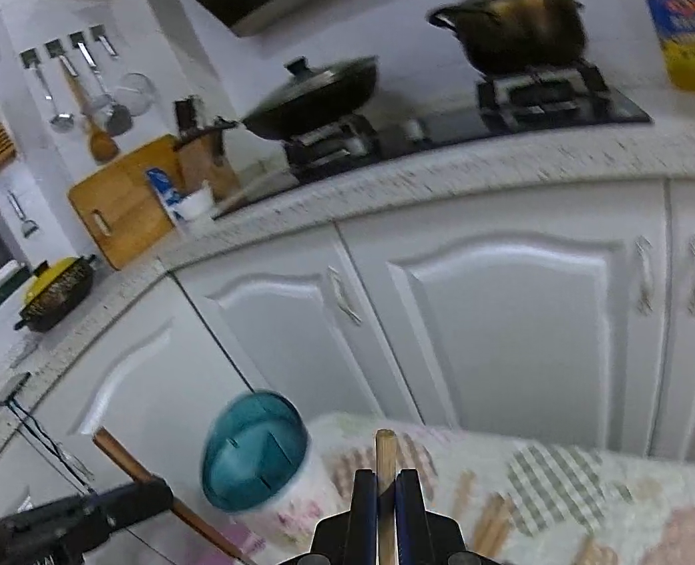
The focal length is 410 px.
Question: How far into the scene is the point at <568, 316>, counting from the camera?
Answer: around 49.6 cm

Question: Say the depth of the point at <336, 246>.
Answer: around 61.6 cm

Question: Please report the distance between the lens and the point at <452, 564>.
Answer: around 6.7 cm

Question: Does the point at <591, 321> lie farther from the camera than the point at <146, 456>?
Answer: no

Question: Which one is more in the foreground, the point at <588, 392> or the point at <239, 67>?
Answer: the point at <588, 392>

